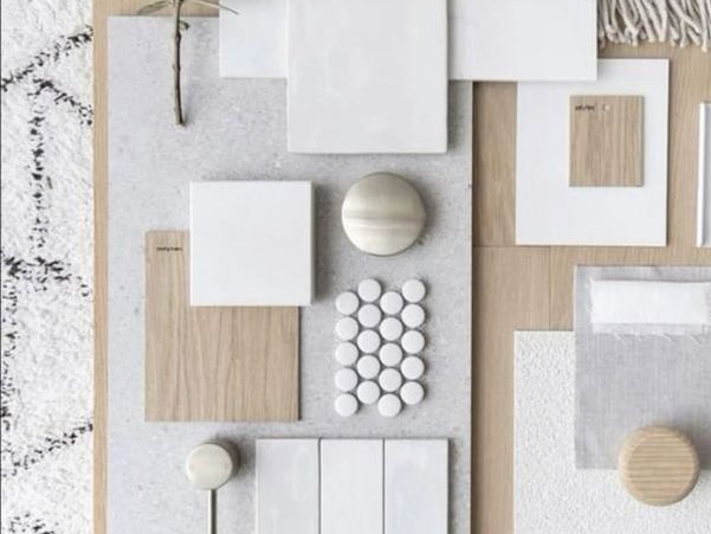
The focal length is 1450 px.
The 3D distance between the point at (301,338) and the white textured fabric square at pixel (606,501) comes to 11 inches.
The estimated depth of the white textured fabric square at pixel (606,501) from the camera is 47 inches.
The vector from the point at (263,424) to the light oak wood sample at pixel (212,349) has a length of 3 inches.
